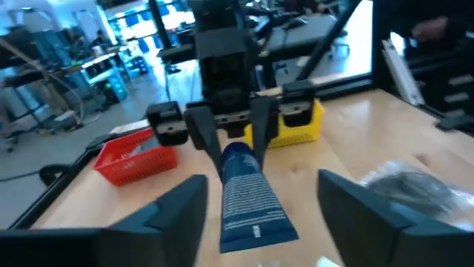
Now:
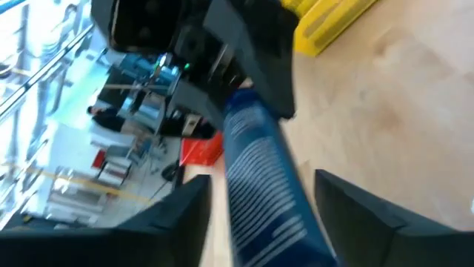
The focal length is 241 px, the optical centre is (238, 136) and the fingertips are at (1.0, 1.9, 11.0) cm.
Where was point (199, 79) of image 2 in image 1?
[214, 115]
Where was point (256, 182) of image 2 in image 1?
[253, 192]
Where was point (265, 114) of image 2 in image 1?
[256, 163]
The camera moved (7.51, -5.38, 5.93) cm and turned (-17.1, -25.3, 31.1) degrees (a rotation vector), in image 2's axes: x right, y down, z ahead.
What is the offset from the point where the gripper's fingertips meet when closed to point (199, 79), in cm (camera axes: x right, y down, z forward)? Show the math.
Match in image 1: (214, 115)
Lens distortion: small
Without the rotation = (214, 115) rotated by (17.1, 25.3, -31.1) degrees = (291, 25)
Parallax in x = 291 − 199 = 92 px
Pixels from centre = 291 − 238 = 53 px
Depth = (focal length × move right − pixels from centre × move ahead) / parallax = (241 × 7.51 − 53 × 5.93) / 92 = (1809.91 − 314.29) / 92 = 1495.62 / 92 = 16.3 cm
Right of the camera = (x − centre x) × depth / focal length = (199 − 238) × 16.3 / 241 = -2.6 cm
Down from the camera = (y − centre y) × depth / focal length = (79 − 136) × 16.3 / 241 = -3.9 cm
From the fingertips = (right, down, depth) − fingertips = (-2.6, -3.9, 16.3) − (1.0, 1.9, 11.0) = (-3.6, -5.8, 5.3) cm
Would the fingertips close on that exact spot? no
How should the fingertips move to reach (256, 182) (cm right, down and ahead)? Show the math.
Match in image 1: (253, 192)
Lens distortion: small
Without the rotation = (253, 192) rotated by (17.1, 25.3, -31.1) degrees = (376, 75)
Parallax in x = 376 − 256 = 120 px
Pixels from centre = 376 − 238 = 138 px
Depth = (focal length × move right − pixels from centre × move ahead) / parallax = (241 × 7.51 − 138 × 5.93) / 120 = (1809.91 − 818.34) / 120 = 991.57 / 120 = 8.3 cm
Right of the camera = (x − centre x) × depth / focal length = (256 − 238) × 8.3 / 241 = 0.6 cm
Down from the camera = (y − centre y) × depth / focal length = (182 − 136) × 8.3 / 241 = 1.6 cm
From the fingertips = (right, down, depth) − fingertips = (0.6, 1.6, 8.3) − (1.0, 1.9, 11.0) = (-0.4, -0.3, -2.7) cm
Would the fingertips close on that exact spot? maybe
